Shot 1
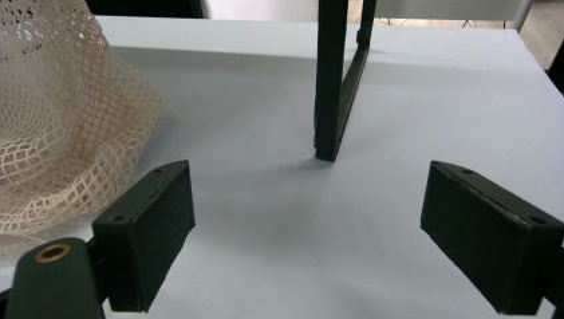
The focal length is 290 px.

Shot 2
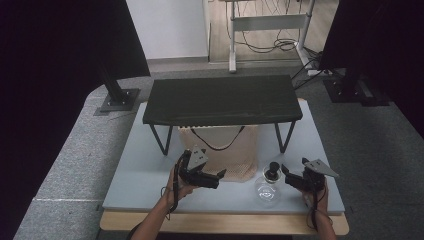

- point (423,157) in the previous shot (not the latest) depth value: 18.4 cm
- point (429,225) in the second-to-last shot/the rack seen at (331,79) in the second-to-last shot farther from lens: The rack seen at (331,79) in the second-to-last shot
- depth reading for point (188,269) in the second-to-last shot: 13.7 cm
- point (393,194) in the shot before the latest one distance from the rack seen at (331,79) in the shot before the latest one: 7.2 cm
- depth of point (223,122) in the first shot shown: 22.9 cm
